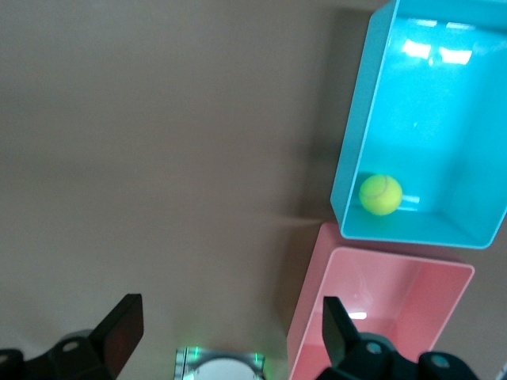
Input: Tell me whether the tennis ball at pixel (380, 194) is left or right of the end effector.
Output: right
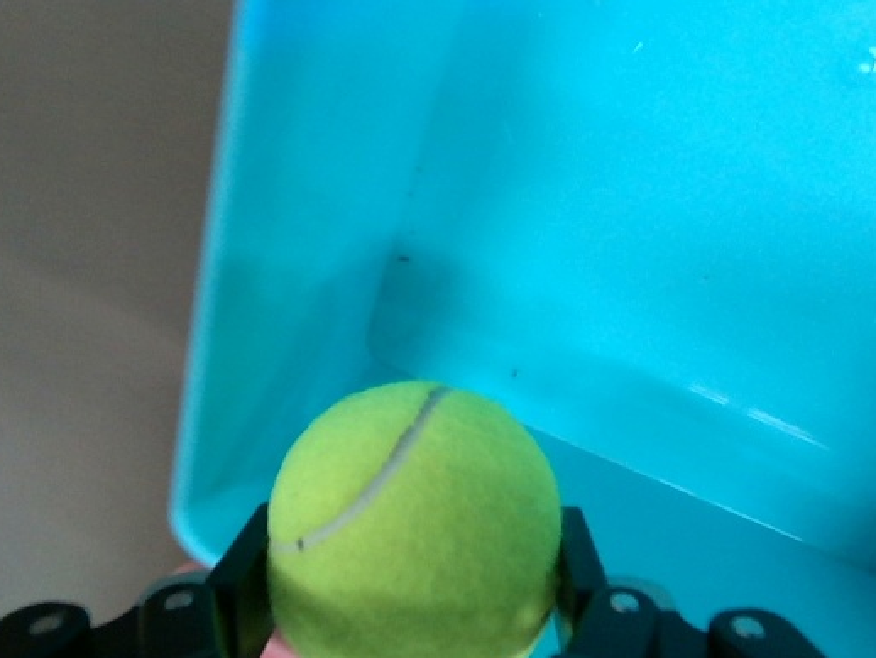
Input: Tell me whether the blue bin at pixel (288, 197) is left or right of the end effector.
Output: left
